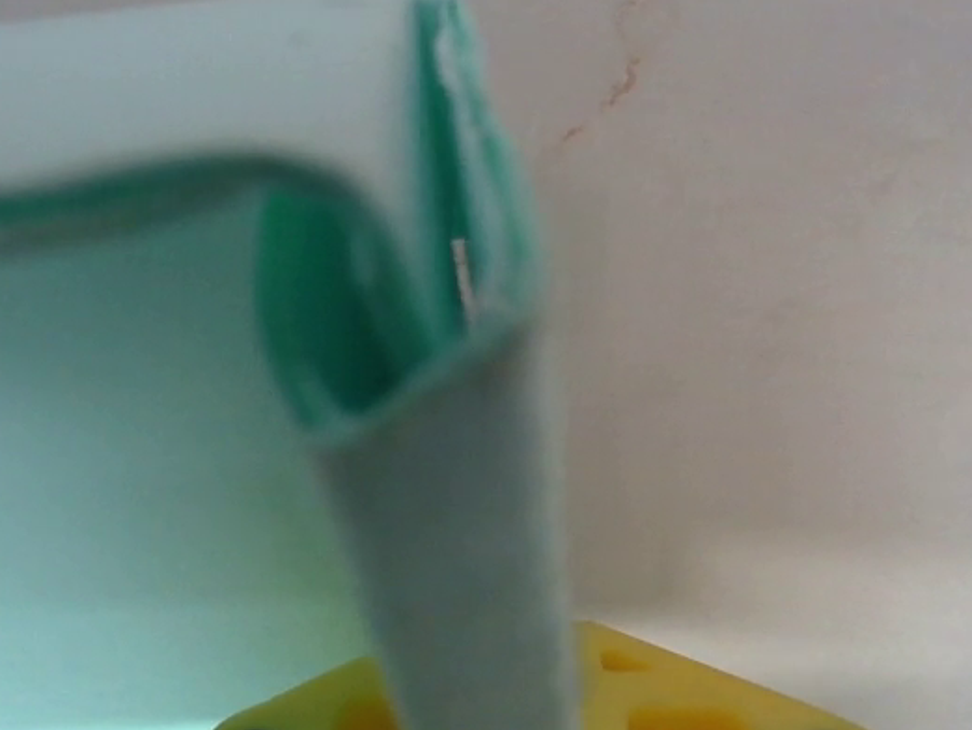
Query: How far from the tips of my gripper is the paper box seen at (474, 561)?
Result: ~0.015 m.
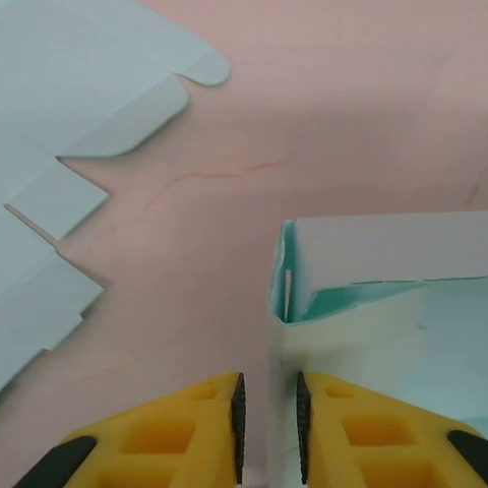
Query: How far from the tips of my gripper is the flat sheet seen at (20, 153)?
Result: ~0.220 m.
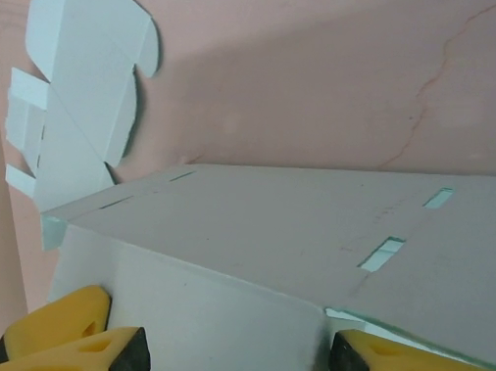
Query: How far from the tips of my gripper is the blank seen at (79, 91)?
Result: ~0.359 m.
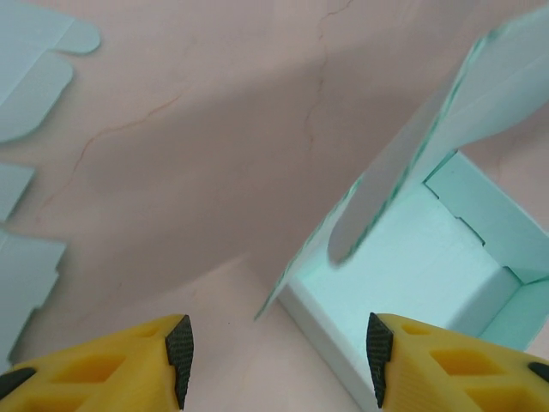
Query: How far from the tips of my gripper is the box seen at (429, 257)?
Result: ~0.175 m.
